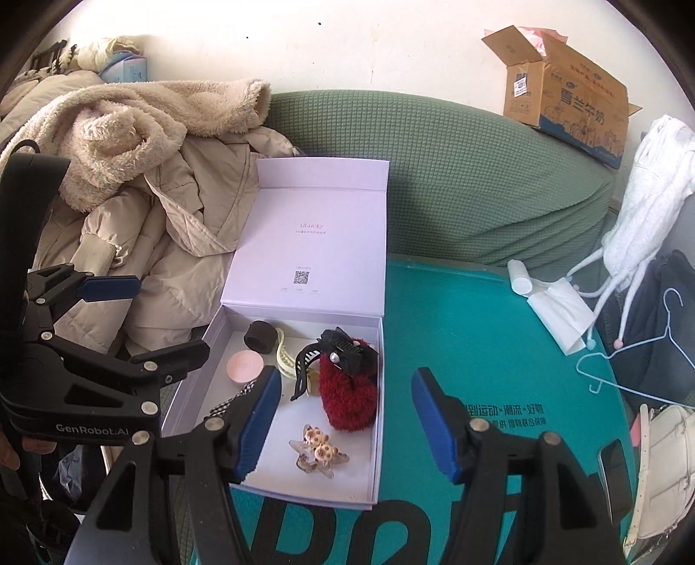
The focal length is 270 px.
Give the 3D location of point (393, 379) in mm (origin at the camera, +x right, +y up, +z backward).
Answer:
(63, -103, -332)

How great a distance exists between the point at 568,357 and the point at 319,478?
0.438 metres

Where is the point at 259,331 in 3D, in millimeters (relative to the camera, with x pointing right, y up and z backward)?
(-112, -41, -334)

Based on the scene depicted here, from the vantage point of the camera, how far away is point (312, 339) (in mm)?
373

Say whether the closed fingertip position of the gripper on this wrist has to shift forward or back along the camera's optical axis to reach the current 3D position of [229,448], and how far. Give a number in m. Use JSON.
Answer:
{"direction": "back", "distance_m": 0.064}

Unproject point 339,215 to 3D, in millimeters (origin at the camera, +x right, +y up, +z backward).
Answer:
(-9, 131, -400)

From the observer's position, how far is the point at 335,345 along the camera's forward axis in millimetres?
283

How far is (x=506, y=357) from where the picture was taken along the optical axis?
0.349 metres

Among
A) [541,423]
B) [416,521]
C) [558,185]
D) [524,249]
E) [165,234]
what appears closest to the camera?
[416,521]

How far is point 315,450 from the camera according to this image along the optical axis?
22.5 centimetres

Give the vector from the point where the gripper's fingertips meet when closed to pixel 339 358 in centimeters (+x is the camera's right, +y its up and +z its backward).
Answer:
(-0.7, -2.4, -14.2)

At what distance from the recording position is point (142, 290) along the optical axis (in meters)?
0.316

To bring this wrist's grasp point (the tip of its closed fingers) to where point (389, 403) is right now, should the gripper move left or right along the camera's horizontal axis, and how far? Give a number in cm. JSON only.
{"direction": "right", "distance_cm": 5.4}

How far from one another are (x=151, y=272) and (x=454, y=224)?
569 millimetres

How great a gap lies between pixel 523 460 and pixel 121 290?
0.240 m

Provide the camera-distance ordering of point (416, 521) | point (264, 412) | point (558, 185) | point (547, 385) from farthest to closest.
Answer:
point (558, 185) > point (547, 385) > point (416, 521) > point (264, 412)

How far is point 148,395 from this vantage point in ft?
0.265

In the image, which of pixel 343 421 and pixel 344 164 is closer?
pixel 343 421

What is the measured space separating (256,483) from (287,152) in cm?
46.6

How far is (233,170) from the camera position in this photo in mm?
399

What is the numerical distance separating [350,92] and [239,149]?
22.2 centimetres

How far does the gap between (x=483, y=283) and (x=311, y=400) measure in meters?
0.387

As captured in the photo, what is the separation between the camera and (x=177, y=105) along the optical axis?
312 millimetres

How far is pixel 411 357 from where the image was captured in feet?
1.170

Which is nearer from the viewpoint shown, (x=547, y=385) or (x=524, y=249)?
(x=547, y=385)

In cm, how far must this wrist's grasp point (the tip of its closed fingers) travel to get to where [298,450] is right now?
15.9
